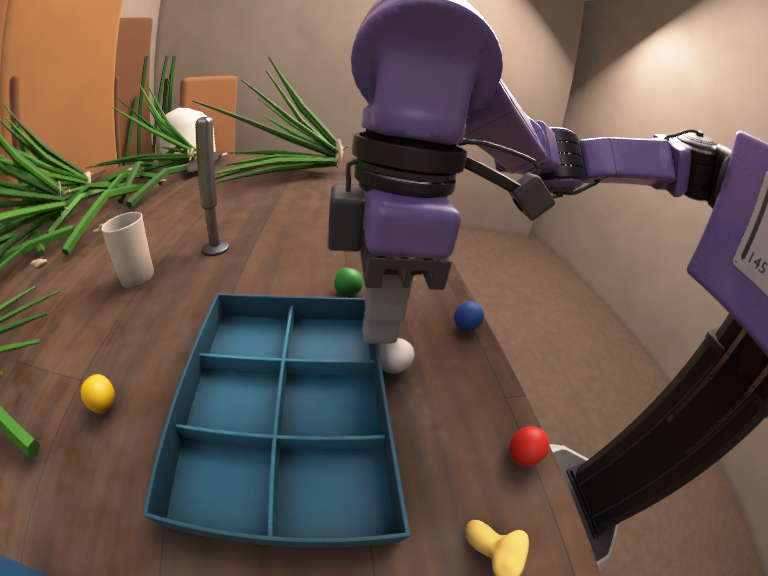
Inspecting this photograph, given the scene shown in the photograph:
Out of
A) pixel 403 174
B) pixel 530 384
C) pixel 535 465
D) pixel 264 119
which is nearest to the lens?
pixel 403 174

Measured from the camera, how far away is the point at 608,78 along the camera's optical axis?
1635mm

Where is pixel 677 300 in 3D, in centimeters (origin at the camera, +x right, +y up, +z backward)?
(192.5, -8.2, -131.7)

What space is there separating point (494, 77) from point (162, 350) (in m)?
0.35

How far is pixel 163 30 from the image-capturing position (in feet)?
4.21

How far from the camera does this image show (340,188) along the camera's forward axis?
0.19m

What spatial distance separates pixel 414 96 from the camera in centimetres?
12.9

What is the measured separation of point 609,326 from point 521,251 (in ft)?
3.49

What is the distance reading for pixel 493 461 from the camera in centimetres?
20.2

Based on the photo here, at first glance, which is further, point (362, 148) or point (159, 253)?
point (159, 253)

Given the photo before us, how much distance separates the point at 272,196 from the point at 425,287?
41.6 cm

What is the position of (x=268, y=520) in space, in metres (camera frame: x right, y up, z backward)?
(-0.068, -0.136, -0.131)

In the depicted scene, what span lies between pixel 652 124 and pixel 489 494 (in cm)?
259.2

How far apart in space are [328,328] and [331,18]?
7.784ft

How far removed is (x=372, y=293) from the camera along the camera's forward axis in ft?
0.71

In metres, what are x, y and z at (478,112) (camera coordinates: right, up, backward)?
(0.064, 0.118, -0.173)

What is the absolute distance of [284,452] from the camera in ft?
0.61

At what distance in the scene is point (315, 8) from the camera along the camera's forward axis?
1.48m

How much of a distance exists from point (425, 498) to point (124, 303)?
38.7cm

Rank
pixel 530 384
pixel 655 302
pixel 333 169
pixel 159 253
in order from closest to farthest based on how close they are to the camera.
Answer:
pixel 159 253 → pixel 333 169 → pixel 530 384 → pixel 655 302

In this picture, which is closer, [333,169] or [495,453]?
[495,453]

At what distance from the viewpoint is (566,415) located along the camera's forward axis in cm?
113.6

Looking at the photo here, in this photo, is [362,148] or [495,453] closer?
[362,148]
